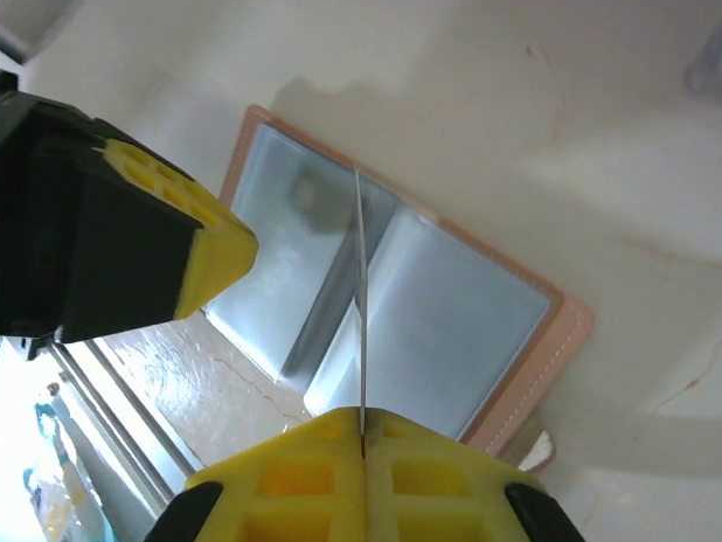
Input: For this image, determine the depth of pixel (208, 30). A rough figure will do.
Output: 0.21 meters
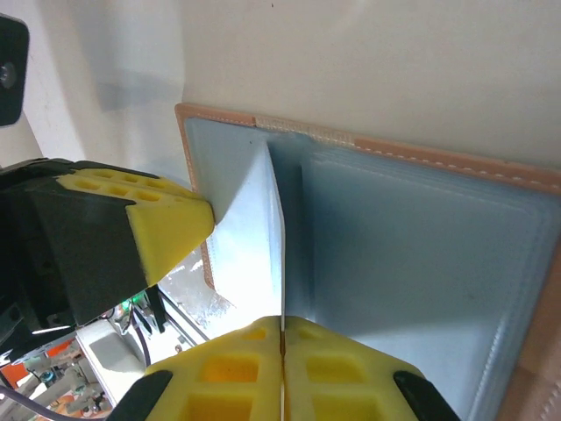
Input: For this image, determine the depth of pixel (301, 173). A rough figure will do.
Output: 0.11 meters
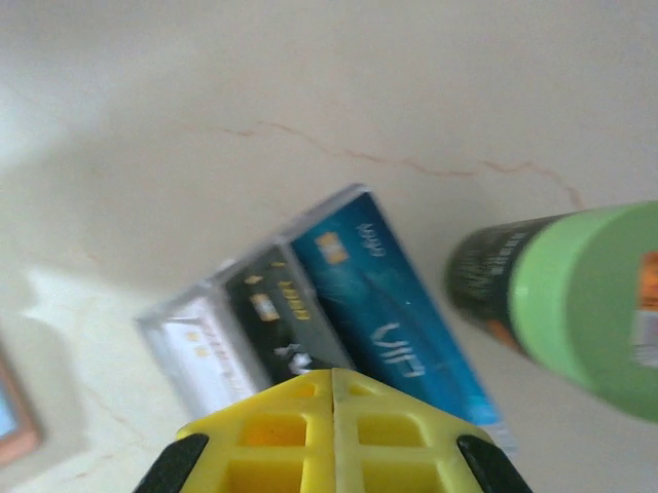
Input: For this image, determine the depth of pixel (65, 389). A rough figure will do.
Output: 0.20 meters
